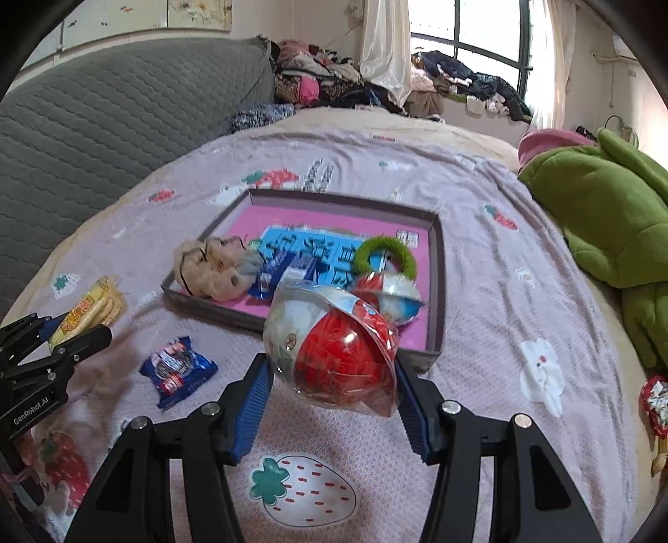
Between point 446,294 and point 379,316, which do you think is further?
point 446,294

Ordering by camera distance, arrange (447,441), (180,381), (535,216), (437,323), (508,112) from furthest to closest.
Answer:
(508,112) → (535,216) → (437,323) → (180,381) → (447,441)

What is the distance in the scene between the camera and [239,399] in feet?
0.266

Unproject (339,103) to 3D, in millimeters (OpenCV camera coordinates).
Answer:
(53, -1255, 1372)

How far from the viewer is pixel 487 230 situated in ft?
1.153

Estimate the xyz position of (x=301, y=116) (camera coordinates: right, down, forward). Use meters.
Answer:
(-0.157, -0.906, 1.089)

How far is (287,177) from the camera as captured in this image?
470mm

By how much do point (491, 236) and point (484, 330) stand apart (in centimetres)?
18.9

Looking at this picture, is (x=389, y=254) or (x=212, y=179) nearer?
(x=389, y=254)

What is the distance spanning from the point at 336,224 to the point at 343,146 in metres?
0.380

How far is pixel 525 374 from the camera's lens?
0.195 metres

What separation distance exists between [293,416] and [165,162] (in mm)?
949

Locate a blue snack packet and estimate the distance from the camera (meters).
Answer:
[178, 367], 0.191 meters

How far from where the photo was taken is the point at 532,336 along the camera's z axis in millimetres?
223

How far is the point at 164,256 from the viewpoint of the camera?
32.2 centimetres

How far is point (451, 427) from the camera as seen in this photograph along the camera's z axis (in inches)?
2.61

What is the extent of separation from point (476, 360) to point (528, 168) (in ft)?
1.871

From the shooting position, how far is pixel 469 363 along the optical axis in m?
0.213
